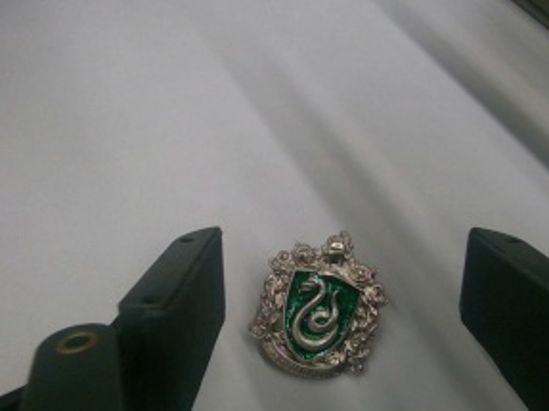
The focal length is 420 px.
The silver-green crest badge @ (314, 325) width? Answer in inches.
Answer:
1.2
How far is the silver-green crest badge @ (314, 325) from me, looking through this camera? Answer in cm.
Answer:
11.0
